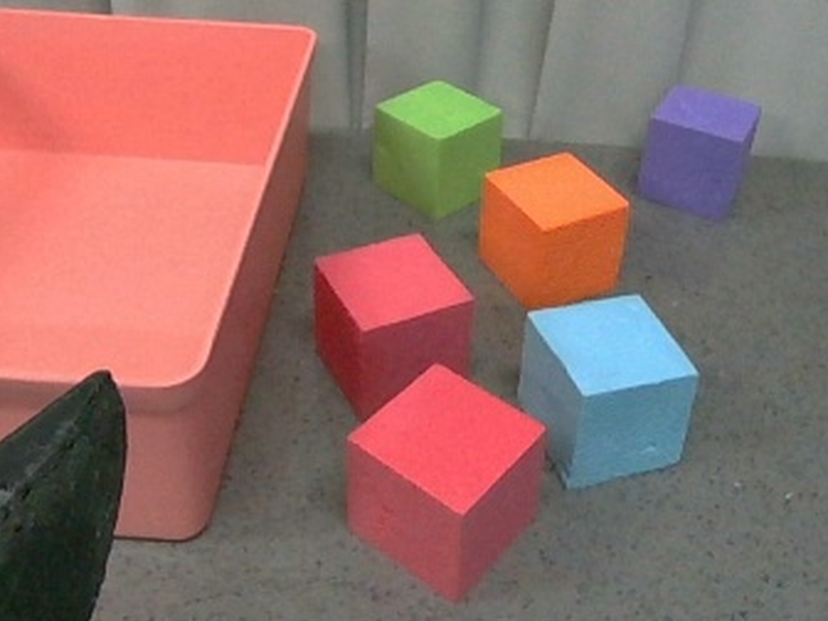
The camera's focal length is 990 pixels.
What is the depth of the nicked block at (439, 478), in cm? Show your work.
Actual size ≈ 7.8 cm
Edge pixels: (387, 553), (497, 398)
Apparent size = √((497 − 387)² + (553 − 398)²) = 190 px
Depth = focal length × actual size / apparent size = 990 × 7.8 / 190 = 40.6 cm
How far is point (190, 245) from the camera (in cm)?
59.4
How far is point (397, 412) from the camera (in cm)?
40.4
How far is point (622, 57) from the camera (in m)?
0.687
